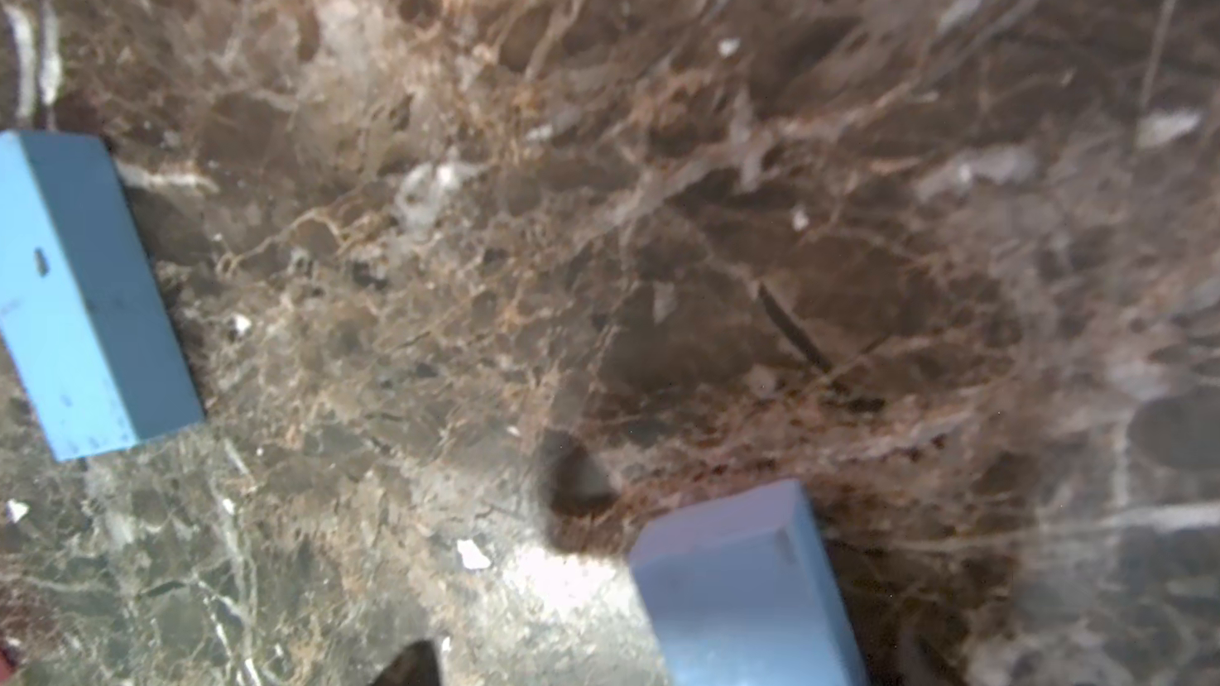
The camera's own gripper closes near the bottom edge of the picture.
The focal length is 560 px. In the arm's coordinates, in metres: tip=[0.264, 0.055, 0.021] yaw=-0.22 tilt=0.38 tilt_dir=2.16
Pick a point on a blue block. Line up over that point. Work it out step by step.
Blue block: pixel (31, 192)
Where the gripper would land: (679, 623)
Error right in the picture ≈ -0.122 m
Error up in the picture ≈ 0.074 m
Picture right, in the arm's axes = (cos(yaw), sin(yaw)) = (cos(-0.22), sin(-0.22)) = (0.976, -0.218)
Picture up, in the arm's axes = (-sin(yaw), cos(yaw)) = (0.218, 0.976)
Move = error right × picture right + error up × picture up = -0.122 × (0.976, -0.218) + 0.074 × (0.218, 0.976) = (-0.103, 0.099) m
Target = tip + move = (0.264, 0.055) + (-0.103, 0.099) = (0.161, 0.154) m
Distance to move = √((-0.103)² + 0.099²) = 0.143 m
Lined up before the move (within 0.02 m)? 0.143 ≥ 0.02, so no
